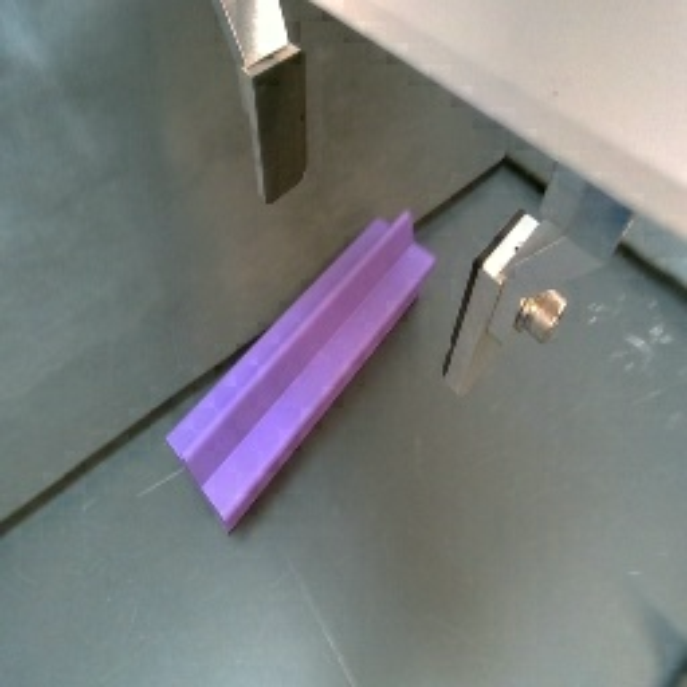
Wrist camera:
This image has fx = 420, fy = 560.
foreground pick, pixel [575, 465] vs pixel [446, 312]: pixel [575, 465]
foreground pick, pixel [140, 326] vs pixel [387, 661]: pixel [387, 661]
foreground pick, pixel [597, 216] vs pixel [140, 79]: pixel [597, 216]
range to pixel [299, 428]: 189 millimetres
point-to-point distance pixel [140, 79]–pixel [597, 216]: 206 millimetres
